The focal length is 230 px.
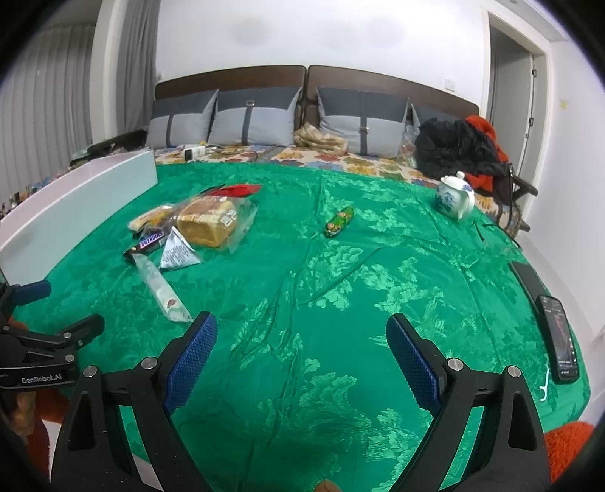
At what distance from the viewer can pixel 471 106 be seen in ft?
3.677

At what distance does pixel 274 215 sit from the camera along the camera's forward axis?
41.5cm

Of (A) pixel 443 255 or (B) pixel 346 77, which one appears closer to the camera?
(A) pixel 443 255

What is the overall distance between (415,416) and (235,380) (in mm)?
159

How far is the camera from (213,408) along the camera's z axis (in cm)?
14.8

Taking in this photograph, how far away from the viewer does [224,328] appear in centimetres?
21.7

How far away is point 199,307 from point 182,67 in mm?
2080

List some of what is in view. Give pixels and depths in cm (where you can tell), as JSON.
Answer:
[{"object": "bread", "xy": [208, 223], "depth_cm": 30.1}, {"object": "phone", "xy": [560, 337]}, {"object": "white-and-blue teapot", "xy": [456, 197], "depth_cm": 43.8}]

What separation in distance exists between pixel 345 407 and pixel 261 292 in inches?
6.04

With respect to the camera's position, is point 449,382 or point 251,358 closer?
point 449,382

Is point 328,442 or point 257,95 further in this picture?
point 257,95

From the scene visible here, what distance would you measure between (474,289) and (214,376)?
354mm

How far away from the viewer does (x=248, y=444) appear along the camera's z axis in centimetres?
12.6

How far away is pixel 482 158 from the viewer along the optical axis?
0.897m

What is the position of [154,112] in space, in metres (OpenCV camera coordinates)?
(-1.140, -1.088, 1.341)

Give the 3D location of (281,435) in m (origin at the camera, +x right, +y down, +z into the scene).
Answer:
(-0.014, 0.139, 0.136)

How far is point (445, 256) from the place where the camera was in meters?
0.339

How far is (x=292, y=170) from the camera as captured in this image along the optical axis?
65.5cm
